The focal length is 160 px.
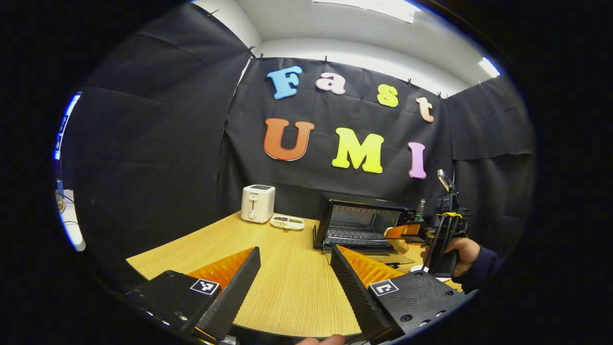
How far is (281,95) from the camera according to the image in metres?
0.98

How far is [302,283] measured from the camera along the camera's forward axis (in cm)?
25.9

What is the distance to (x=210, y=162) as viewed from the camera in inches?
31.01

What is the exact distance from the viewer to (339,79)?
1.02m

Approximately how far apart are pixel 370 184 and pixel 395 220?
1.546 feet

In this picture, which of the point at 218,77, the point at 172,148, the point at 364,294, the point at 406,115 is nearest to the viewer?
the point at 364,294

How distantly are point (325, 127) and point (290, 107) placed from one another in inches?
11.27

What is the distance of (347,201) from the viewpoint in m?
0.45

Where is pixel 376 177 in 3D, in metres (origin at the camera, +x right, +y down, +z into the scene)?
(0.438, 0.034, 0.935)

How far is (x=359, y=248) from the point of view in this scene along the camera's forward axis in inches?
17.37

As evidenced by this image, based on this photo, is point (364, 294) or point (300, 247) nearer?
point (364, 294)

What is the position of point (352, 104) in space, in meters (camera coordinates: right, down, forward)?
(0.319, -0.534, 0.998)

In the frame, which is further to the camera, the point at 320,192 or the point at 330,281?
the point at 320,192

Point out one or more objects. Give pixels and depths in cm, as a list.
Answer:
- white toaster (257, 203): 59.8 cm

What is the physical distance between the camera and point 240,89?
911mm

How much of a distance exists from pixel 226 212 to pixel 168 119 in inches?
27.47

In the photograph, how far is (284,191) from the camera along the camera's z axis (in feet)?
3.00

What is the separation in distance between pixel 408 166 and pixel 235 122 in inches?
46.12
